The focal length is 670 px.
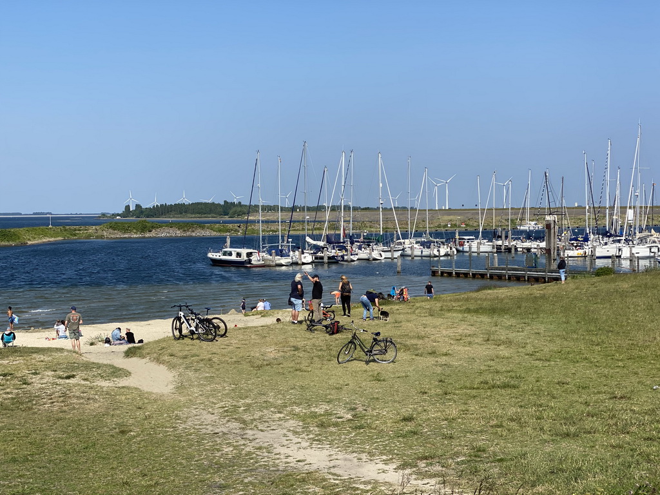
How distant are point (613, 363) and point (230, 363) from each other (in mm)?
10628

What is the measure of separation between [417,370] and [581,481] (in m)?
8.99

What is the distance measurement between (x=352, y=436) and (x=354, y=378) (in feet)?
16.7

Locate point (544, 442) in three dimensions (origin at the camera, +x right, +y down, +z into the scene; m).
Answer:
(3.63, 3.29, 11.28)

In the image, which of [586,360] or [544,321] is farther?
[544,321]

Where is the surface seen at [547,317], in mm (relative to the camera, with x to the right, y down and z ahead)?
(8595, 2763, 26422)

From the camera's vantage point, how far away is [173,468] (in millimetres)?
10805

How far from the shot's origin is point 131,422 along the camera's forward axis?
45.6ft

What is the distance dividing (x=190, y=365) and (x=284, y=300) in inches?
1251

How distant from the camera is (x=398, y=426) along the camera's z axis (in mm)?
12773

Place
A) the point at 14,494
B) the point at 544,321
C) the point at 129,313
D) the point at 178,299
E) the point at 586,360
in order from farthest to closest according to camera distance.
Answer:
1. the point at 178,299
2. the point at 129,313
3. the point at 544,321
4. the point at 586,360
5. the point at 14,494

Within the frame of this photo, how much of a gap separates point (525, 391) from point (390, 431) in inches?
163

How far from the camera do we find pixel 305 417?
13766 mm

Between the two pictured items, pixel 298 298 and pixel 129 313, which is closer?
pixel 298 298

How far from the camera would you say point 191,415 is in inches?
564

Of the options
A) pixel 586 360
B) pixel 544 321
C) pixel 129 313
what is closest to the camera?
pixel 586 360

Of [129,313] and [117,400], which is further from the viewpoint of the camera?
[129,313]

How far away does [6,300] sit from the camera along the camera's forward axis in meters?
52.8

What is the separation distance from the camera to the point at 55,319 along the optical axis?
4175 cm

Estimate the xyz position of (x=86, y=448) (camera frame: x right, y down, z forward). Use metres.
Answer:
(-4.40, 3.63, 12.10)

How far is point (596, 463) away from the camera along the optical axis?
387 inches

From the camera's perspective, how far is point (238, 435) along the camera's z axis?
501 inches

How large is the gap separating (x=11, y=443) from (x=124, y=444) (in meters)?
2.16
